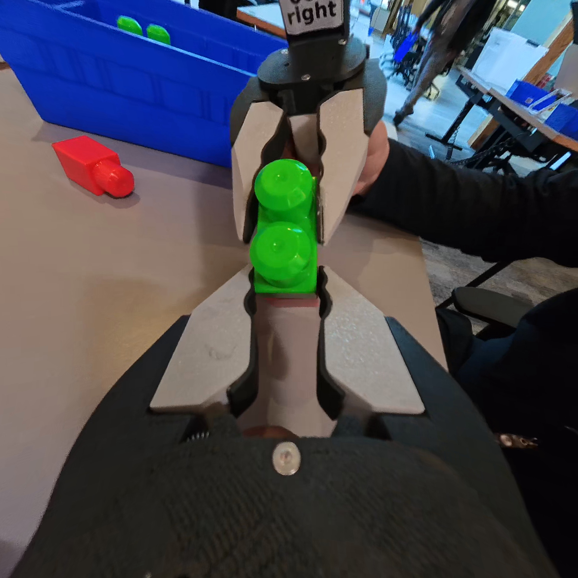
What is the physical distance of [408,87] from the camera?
478.0cm

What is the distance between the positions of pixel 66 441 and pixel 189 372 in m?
0.114

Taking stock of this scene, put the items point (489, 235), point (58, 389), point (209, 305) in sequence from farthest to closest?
1. point (489, 235)
2. point (58, 389)
3. point (209, 305)

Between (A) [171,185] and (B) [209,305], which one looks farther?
(A) [171,185]

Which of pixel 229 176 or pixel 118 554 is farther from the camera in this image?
pixel 229 176

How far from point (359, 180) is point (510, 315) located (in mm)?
529

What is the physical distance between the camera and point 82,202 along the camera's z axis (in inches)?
8.61

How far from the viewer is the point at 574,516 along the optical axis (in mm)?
223

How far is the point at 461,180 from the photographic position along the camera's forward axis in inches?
11.28

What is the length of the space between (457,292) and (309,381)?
1.693ft

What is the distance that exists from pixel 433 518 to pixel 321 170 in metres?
0.133

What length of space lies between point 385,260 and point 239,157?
20.3cm

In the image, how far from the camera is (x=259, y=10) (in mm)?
1341

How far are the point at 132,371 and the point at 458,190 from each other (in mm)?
356

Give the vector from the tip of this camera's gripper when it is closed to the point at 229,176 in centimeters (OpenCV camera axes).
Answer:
(-7.3, -12.4, 14.7)

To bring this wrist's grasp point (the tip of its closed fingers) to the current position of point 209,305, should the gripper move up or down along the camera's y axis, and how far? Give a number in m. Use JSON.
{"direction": "down", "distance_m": 0.021}

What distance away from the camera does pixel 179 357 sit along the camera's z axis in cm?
7.6

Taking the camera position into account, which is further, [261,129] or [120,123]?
[120,123]

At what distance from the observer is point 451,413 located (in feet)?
0.202

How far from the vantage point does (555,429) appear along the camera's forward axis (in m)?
0.249

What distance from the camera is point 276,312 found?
0.664 ft

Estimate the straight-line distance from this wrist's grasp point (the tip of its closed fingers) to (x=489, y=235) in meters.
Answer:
0.322

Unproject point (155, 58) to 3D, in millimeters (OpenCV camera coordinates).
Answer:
(-121, -208, 219)

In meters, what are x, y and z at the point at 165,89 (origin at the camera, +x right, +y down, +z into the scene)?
(-0.122, -0.197, 0.239)

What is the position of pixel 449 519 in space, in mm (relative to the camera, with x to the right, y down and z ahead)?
(28, 40, 42)

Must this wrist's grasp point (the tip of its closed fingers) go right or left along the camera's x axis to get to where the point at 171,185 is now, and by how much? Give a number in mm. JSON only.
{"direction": "left", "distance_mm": 127}

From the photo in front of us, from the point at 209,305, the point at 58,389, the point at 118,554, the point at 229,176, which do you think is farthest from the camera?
the point at 229,176
